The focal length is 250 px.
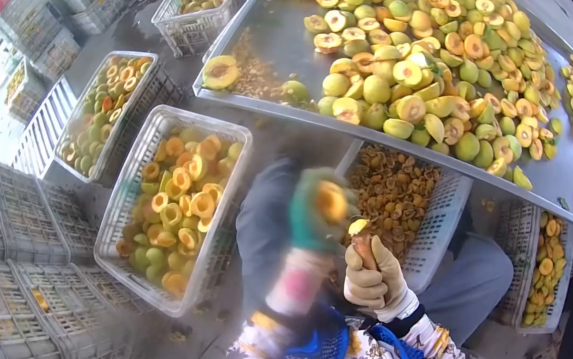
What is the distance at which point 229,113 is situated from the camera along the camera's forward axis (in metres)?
1.05

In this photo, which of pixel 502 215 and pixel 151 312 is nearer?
pixel 151 312

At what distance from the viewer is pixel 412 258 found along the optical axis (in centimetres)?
68.2

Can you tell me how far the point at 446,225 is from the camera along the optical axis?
23.38 inches

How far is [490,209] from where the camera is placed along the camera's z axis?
0.82 meters

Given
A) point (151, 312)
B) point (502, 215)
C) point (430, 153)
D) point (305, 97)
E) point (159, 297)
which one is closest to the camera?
point (430, 153)

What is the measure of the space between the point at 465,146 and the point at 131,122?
41.50 inches

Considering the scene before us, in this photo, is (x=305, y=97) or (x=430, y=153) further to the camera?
(x=305, y=97)

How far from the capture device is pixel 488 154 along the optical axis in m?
0.46

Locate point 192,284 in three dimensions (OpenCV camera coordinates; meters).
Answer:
(-0.238, 0.264, 0.571)

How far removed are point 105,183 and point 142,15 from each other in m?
1.39

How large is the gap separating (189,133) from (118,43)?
129.7 centimetres

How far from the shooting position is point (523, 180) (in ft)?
1.35

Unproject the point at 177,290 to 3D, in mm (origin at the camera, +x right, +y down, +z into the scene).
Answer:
(-315, 322, 639)

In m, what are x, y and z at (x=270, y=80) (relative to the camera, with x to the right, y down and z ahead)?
(-0.034, -0.217, 0.530)

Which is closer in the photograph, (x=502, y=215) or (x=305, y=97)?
(x=305, y=97)

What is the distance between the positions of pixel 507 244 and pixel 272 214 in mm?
979

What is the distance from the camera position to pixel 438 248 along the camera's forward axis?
567 mm

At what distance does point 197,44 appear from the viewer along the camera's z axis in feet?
3.42

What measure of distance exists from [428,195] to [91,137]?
1.27m

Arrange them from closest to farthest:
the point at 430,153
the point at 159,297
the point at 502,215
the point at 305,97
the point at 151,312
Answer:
the point at 430,153
the point at 305,97
the point at 159,297
the point at 151,312
the point at 502,215

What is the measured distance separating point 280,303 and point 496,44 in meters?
0.91

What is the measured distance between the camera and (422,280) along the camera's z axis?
0.55 metres
